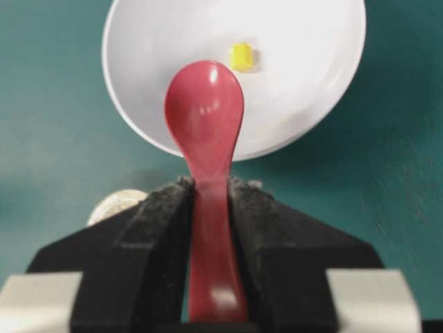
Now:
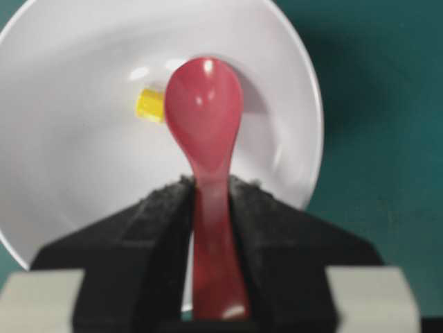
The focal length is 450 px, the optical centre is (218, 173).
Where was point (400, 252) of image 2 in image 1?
[437, 150]
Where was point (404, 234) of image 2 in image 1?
[440, 135]
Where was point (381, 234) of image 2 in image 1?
[420, 135]
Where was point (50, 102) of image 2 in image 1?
[155, 32]
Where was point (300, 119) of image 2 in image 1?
[348, 20]
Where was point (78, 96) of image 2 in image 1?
[174, 32]
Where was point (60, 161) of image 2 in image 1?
[160, 78]
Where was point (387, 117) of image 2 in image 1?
[421, 43]
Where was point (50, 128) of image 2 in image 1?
[154, 52]
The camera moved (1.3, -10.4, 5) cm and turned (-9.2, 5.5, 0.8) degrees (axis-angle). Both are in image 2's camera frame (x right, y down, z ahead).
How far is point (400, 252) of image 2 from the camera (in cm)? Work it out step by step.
Match in image 1: (437, 150)
Lens distortion: small
Corrected for the turn = (437, 150) rotated by (9.2, -5.5, -0.8) degrees = (389, 76)
Shift in y = 76 - 252 = -176 px
Pixels from centre = 76 - 173 = -97 px
Depth = (focal length * move down - pixels from centre * move ahead) / shift = (450 * (-10.4) - (-97) * 5) / (-176) = (-4680 - (-485)) / (-176) = -4195 / (-176) = 23.8 cm
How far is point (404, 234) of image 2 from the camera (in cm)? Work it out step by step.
Match in image 1: (440, 135)
Lens distortion: small
Corrected for the turn = (440, 135) rotated by (9.2, -5.5, -0.8) degrees = (393, 61)
Shift in y = 61 - 234 = -173 px
Pixels from centre = 61 - 173 = -112 px
Depth = (focal length * move down - pixels from centre * move ahead) / shift = (450 * (-10.4) - (-112) * 5) / (-173) = (-4680 - (-560)) / (-173) = -4120 / (-173) = 23.8 cm
